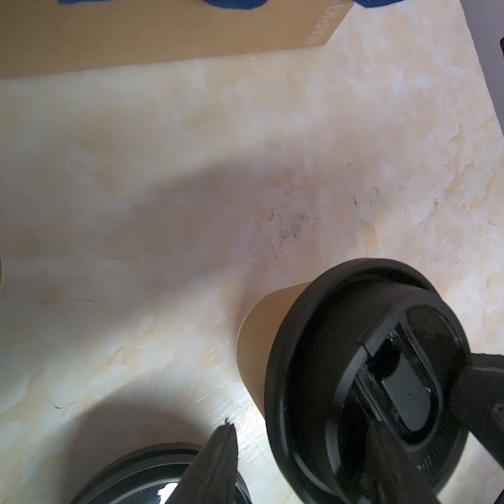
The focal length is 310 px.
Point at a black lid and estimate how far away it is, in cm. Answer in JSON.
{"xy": [368, 350], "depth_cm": 9.8}
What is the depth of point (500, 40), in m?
0.363
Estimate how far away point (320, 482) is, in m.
0.106
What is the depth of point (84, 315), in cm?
15.2
